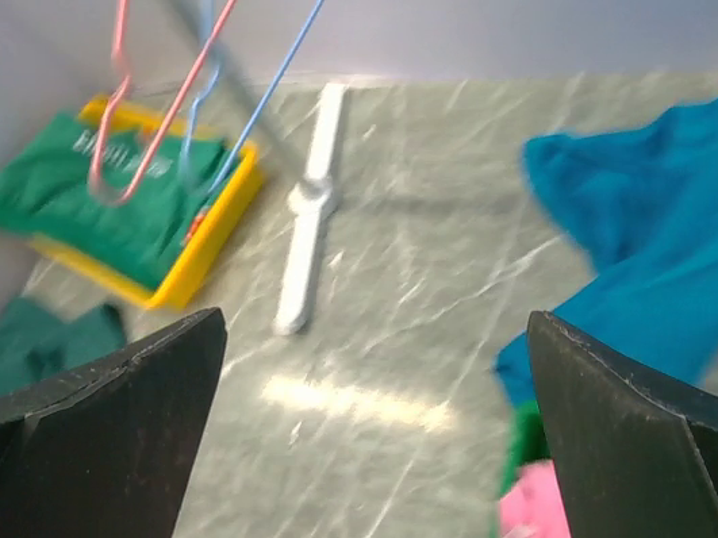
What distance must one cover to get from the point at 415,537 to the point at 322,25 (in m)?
0.644

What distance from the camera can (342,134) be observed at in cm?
75.7

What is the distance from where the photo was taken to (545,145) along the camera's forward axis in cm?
62.3

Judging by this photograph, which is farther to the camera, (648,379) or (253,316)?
(253,316)

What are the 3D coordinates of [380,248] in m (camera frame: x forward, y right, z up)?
(0.662, 0.027, 0.026)

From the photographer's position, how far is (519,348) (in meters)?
0.532

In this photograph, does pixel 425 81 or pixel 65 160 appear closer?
pixel 425 81

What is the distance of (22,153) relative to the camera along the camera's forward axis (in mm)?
819

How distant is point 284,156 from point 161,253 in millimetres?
222

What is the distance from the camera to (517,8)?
24.28 inches

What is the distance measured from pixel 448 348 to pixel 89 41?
75.4cm

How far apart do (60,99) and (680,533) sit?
1.073 m

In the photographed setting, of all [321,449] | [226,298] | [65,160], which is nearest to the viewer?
[321,449]

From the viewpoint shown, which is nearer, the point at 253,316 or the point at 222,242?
the point at 253,316

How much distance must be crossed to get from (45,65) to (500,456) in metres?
0.923

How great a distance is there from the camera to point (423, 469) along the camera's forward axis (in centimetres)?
54.0

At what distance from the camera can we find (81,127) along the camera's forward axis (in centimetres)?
84.0

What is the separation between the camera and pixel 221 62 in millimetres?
487

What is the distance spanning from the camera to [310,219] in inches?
27.16

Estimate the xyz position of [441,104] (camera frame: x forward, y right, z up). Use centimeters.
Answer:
(72.1, 11.4, 22.7)

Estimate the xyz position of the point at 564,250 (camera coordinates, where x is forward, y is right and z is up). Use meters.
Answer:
(0.580, 0.230, 0.020)

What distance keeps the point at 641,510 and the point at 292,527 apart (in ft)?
1.796

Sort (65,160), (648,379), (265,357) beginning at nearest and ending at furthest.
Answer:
(648,379), (265,357), (65,160)
